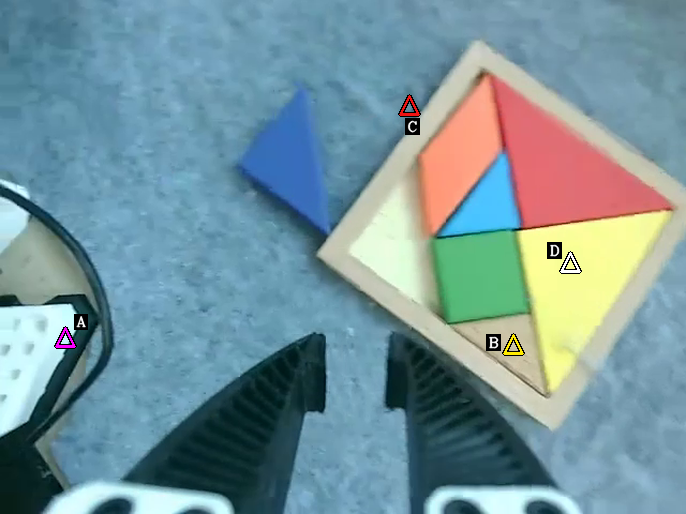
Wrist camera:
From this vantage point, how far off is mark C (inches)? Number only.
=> 8.4
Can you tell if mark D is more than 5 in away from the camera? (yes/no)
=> Yes
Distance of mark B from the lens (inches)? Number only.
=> 7.8
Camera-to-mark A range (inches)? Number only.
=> 7.2
